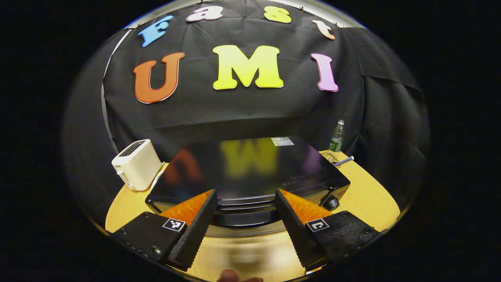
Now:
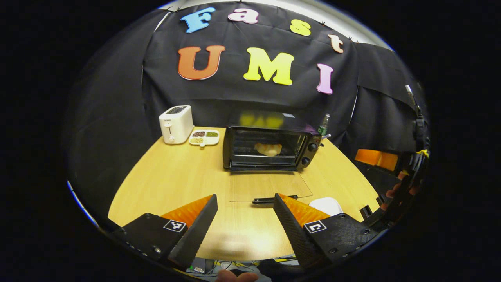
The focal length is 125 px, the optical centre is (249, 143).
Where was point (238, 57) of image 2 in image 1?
[202, 61]
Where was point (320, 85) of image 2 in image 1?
[321, 81]
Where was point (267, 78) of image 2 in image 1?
[246, 83]
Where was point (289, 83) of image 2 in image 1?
[280, 84]
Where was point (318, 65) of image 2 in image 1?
[313, 55]
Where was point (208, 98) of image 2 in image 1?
[173, 123]
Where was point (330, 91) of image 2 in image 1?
[335, 88]
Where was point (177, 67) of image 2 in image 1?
[134, 89]
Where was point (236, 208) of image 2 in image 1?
out of view
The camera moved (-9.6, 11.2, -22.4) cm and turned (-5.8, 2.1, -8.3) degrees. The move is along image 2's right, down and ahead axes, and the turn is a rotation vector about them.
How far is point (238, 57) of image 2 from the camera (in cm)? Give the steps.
Match in image 1: (202, 61)
Lens distortion: too large to triangulate
Depth ≈ 59.4 cm
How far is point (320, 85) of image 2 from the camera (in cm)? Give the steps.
Match in image 1: (321, 81)
Lens distortion: too large to triangulate
Depth ≈ 72.1 cm
